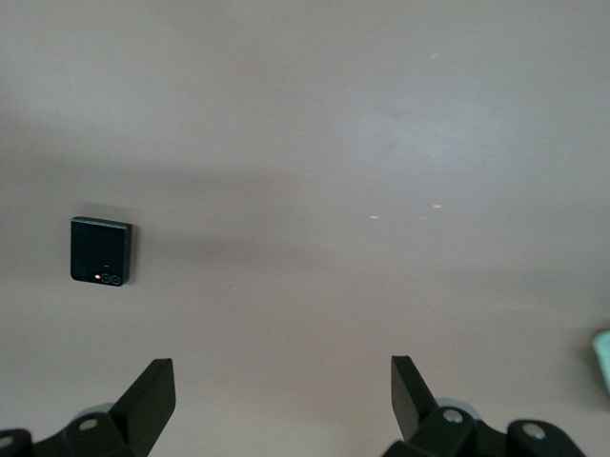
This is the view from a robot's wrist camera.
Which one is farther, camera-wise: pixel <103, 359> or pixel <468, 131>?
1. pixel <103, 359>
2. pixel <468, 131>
1
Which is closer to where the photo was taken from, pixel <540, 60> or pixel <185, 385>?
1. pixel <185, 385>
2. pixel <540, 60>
2
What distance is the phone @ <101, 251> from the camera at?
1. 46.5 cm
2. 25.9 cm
1
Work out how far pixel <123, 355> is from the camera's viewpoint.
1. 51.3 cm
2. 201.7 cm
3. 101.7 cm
1
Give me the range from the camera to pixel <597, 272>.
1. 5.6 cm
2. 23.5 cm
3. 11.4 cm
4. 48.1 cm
4
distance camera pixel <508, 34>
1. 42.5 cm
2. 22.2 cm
1
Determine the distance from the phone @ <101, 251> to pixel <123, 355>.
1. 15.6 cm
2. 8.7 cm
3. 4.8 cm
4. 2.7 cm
1
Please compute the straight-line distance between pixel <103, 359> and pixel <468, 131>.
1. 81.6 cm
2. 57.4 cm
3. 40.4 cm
2
